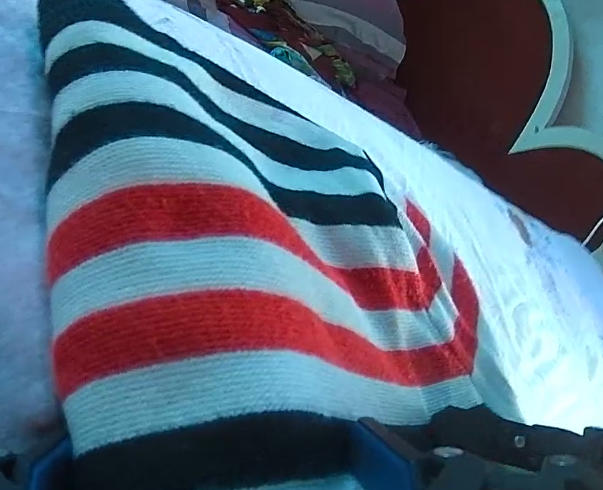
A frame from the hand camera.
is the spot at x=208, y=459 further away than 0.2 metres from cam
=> No
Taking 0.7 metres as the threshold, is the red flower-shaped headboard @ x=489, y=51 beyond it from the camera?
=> Yes
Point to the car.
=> I'd need a view that shows the car, and this one doesn't.
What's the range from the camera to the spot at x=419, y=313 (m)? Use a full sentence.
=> The camera sees the spot at x=419, y=313 at a depth of 0.230 metres.
